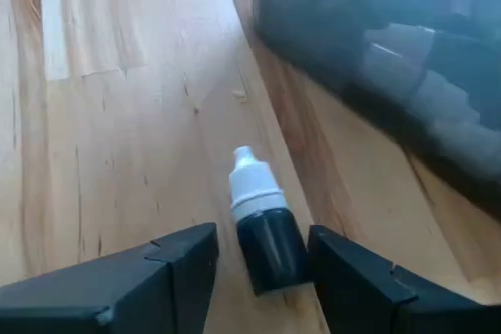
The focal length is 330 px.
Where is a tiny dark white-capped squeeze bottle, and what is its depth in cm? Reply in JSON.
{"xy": [271, 239], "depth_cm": 9.7}
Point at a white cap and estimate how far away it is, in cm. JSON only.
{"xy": [257, 194], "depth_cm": 10.3}
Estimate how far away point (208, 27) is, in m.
0.148
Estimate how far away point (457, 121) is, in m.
0.114
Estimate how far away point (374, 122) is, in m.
0.132
